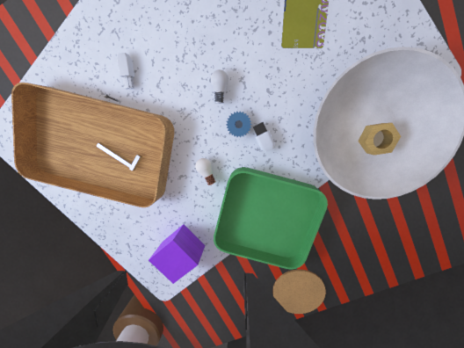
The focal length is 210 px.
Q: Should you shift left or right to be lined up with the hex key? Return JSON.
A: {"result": "left"}
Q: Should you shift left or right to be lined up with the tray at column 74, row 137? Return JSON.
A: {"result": "left"}
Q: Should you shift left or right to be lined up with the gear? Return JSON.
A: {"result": "right"}
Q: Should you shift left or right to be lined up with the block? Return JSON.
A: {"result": "left"}
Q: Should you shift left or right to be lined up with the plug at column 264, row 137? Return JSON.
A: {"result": "right"}
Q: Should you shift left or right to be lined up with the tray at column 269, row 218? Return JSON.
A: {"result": "right"}
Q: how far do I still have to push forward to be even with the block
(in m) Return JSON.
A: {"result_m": 0.145}
